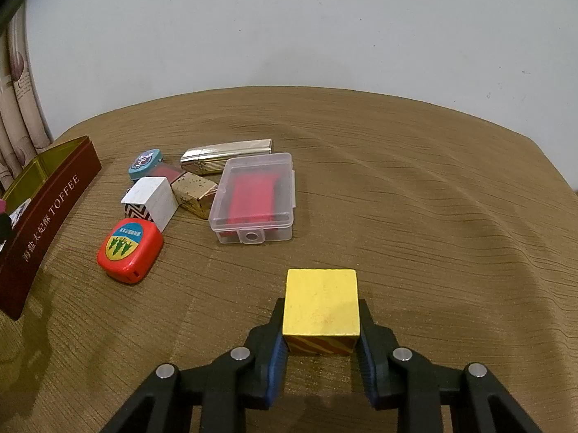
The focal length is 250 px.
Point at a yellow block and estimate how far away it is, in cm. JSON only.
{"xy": [320, 311], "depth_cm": 9.4}
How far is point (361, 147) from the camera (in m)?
0.236
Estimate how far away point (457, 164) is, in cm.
22.5
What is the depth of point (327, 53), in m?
0.319
